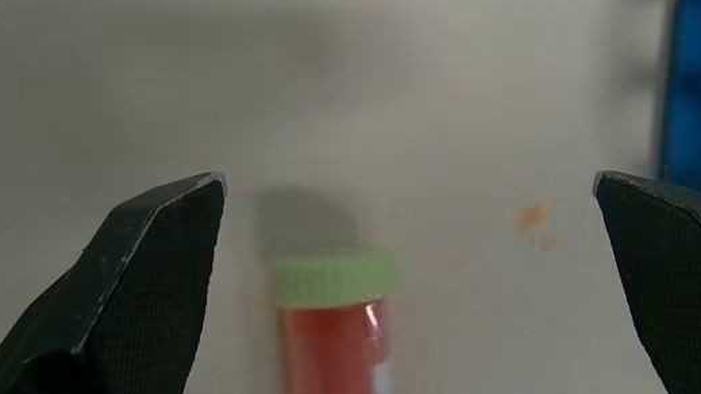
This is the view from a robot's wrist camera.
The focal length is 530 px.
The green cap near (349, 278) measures 1.3 cm across.
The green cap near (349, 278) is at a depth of 14.3 cm.
